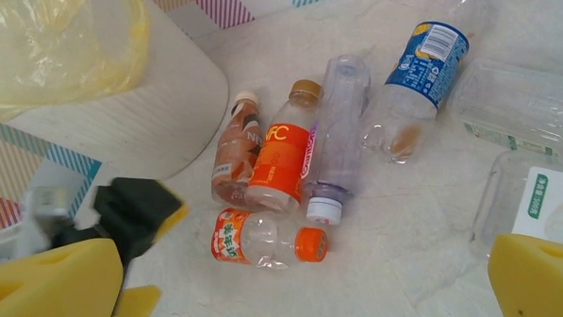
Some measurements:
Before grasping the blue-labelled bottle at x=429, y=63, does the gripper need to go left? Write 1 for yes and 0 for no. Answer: 0
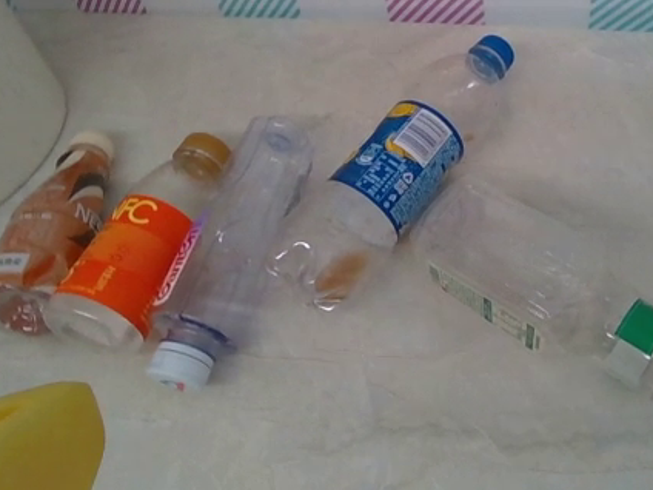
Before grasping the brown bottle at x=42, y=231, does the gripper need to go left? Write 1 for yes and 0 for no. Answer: 1
